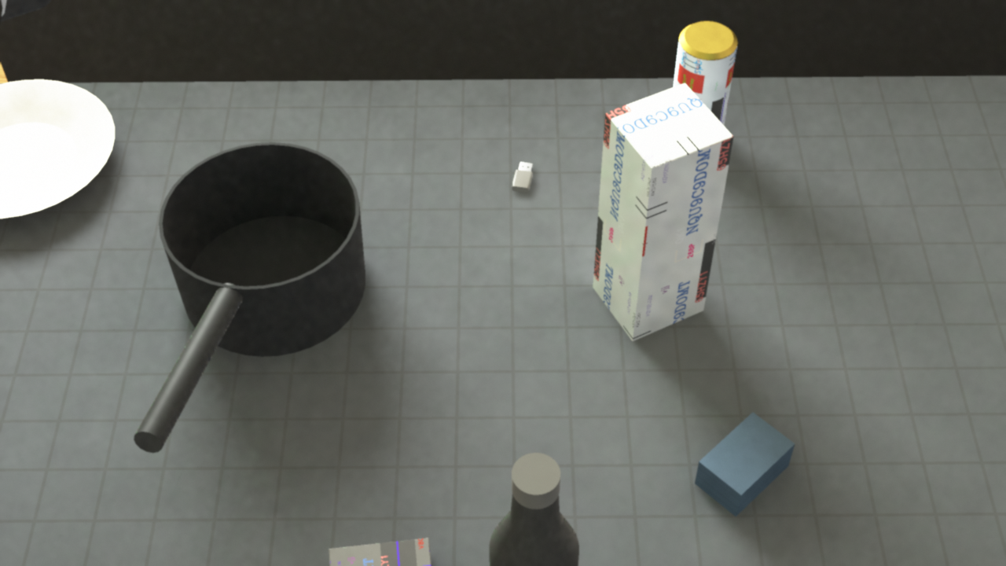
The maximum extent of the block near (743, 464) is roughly 7 cm.
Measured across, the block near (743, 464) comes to 5 cm.
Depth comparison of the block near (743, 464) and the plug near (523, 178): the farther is the plug.
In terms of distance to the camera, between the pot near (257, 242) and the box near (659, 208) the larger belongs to the pot.
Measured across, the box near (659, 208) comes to 10 cm.
